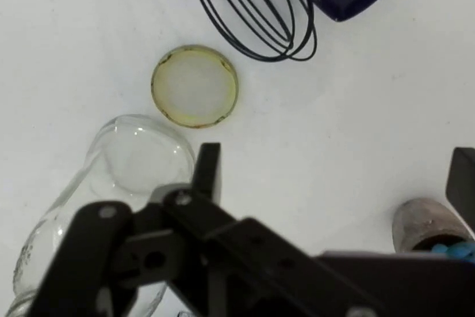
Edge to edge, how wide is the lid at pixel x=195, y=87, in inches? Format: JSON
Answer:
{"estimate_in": 2.6}
